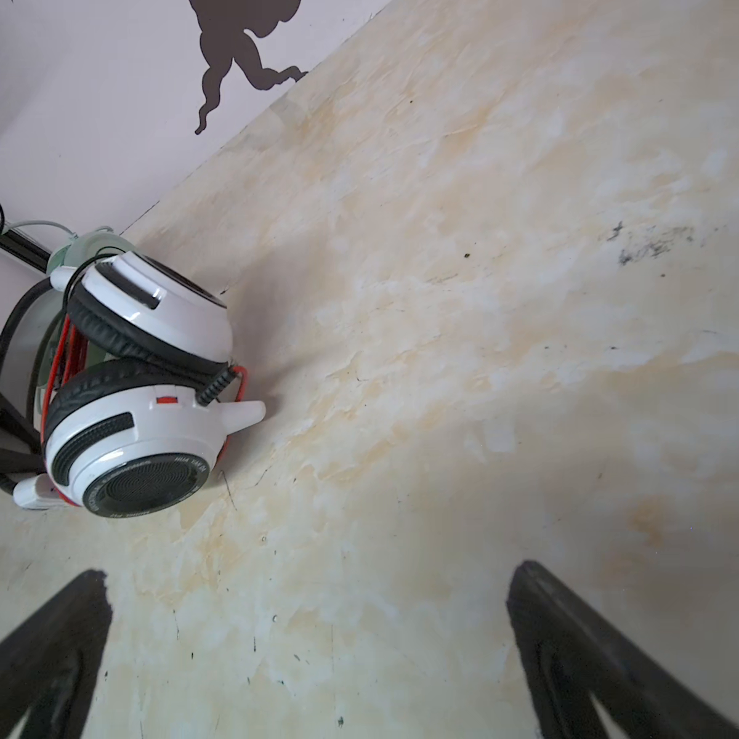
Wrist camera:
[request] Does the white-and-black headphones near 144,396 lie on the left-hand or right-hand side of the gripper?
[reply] left
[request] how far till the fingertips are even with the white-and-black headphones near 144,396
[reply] 117 mm
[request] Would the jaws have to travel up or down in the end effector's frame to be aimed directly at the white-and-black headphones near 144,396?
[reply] down
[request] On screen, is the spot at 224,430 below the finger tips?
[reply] no
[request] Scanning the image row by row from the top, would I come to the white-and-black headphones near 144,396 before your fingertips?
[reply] yes
